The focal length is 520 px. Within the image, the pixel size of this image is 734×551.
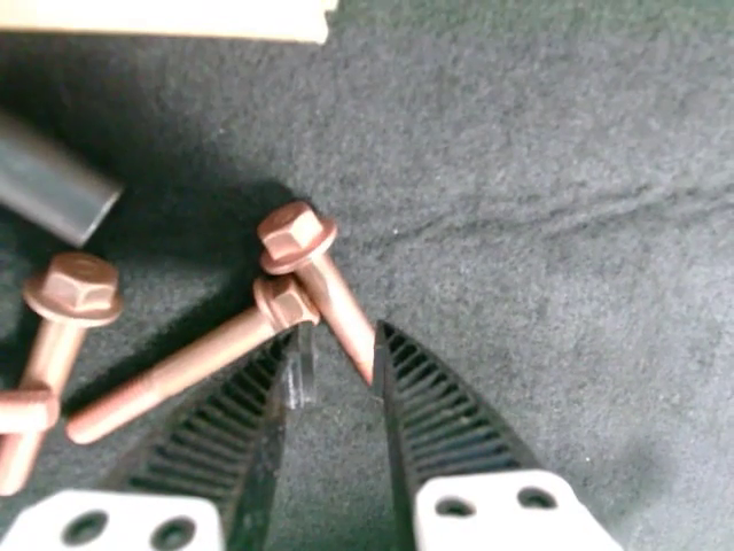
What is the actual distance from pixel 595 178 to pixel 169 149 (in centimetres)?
12.4

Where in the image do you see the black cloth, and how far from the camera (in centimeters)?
(574, 172), 15.8 centimeters

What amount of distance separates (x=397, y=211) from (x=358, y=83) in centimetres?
3.8

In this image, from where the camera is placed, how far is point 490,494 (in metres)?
0.077

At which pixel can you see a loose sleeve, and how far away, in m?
[52, 189], 0.119 m

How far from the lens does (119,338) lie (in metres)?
0.154

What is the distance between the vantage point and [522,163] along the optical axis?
15.5cm

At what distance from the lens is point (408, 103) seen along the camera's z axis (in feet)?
0.466

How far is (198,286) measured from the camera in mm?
151

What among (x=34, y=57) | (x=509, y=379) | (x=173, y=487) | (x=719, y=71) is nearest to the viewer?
(x=173, y=487)

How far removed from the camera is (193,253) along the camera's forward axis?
5.81 inches

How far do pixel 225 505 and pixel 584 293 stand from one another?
0.466 ft

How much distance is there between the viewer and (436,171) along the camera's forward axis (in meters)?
0.151

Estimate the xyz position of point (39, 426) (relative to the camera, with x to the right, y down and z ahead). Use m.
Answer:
(-0.084, 0.042, 0.139)

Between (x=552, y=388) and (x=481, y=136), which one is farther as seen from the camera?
(x=552, y=388)

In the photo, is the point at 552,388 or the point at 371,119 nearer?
the point at 371,119

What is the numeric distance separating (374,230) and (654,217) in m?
0.093

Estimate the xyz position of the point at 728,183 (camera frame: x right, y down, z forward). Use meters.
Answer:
(0.121, -0.027, 0.169)

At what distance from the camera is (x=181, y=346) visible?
0.516 feet
